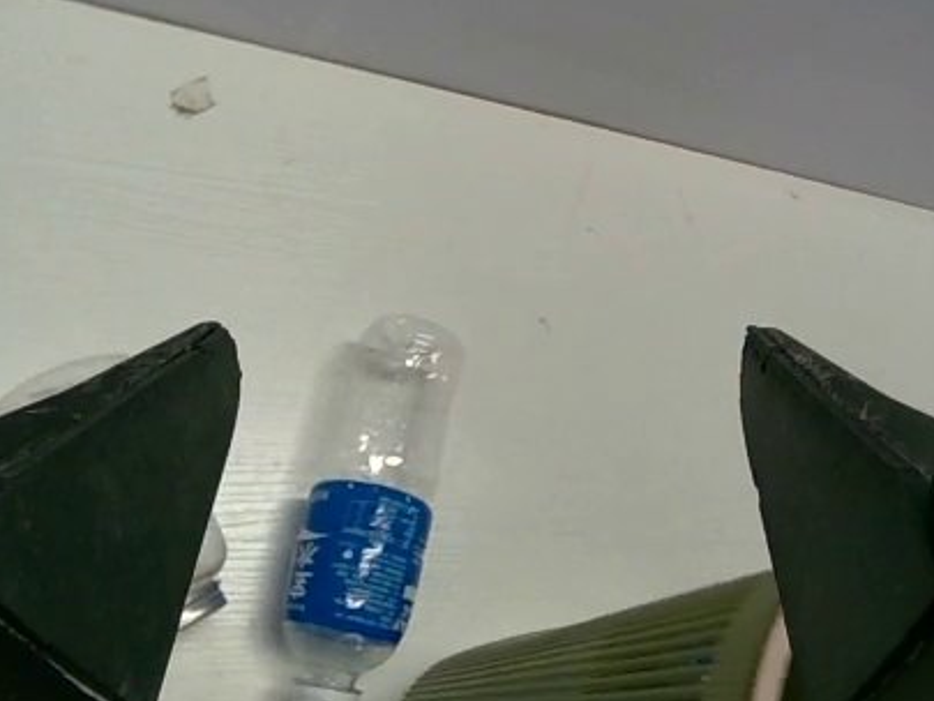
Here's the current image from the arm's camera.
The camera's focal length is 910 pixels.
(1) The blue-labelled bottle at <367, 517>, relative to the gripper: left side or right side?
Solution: left
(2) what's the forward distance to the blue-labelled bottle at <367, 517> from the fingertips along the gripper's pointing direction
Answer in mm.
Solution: 94
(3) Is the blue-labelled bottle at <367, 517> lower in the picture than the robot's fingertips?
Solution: yes
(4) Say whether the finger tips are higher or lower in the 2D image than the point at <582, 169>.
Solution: lower
